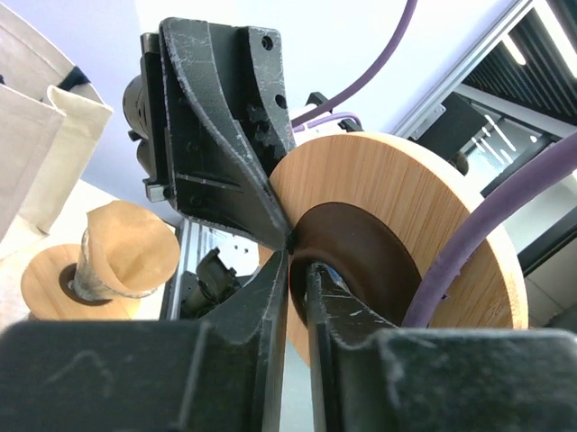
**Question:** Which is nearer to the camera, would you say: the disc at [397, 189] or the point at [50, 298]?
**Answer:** disc at [397, 189]

